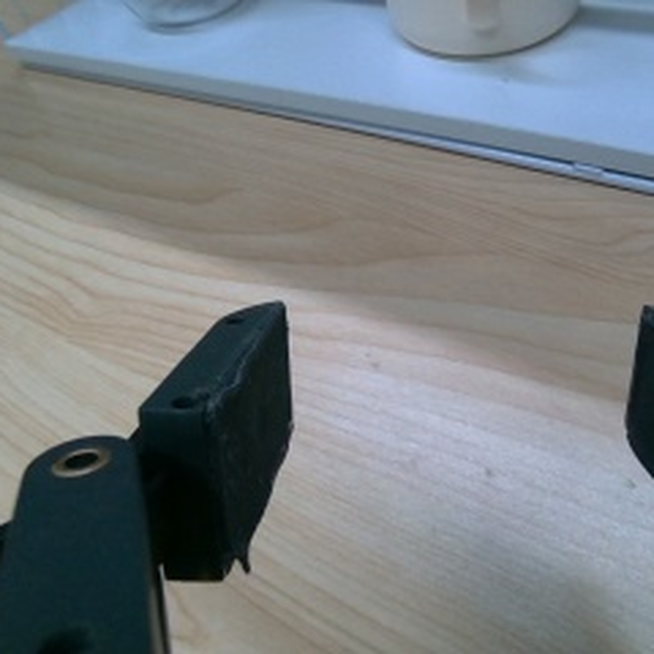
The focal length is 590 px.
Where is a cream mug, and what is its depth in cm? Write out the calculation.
Pixel: (464, 28)
Opposite edges: (396, 28), (559, 28)
Span in the image = 559 - 396 = 163 px
Actual span: about 6.7 cm
Depth = focal length * actual span / span in the image = 590 * 6.7 / 163 = 24.3 cm
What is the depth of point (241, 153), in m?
0.25
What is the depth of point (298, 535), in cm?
14.3
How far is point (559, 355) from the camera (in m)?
0.17
